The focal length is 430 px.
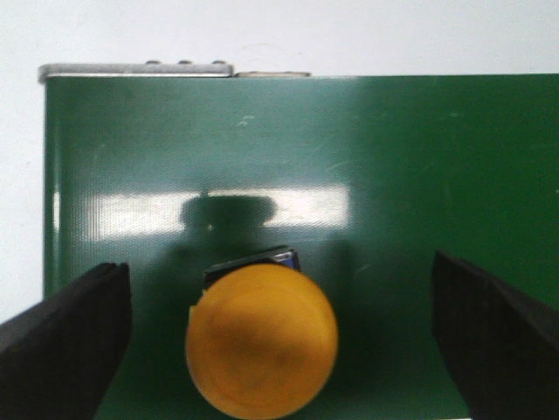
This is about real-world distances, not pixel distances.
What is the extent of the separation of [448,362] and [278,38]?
0.682ft

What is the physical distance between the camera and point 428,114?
18.8 cm

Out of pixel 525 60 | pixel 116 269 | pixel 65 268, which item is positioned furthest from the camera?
pixel 525 60

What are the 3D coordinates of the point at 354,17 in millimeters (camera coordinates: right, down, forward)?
(45, -104, 260)

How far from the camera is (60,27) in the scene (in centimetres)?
24.2

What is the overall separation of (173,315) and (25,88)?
15.7cm

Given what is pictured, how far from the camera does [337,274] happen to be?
18.2 cm

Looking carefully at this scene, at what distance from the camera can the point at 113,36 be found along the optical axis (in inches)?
9.67

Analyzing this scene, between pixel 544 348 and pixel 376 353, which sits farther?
pixel 376 353

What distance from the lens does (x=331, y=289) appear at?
182 millimetres

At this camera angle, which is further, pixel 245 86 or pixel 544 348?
pixel 245 86

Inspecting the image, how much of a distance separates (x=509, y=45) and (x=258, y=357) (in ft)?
0.828

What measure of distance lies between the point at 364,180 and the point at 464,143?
47 millimetres

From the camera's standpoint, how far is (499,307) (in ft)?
0.260

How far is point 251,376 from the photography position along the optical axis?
0.106m

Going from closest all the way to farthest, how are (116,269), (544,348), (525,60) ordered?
(544,348), (116,269), (525,60)

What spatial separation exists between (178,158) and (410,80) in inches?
4.17

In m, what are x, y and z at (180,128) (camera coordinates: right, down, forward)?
(-0.042, -0.026, 0.179)

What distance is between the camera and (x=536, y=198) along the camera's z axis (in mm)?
191

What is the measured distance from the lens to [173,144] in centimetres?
17.8

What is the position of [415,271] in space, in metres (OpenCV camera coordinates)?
(0.058, 0.035, 0.185)

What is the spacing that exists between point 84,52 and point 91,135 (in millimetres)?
93

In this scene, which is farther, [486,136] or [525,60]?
[525,60]
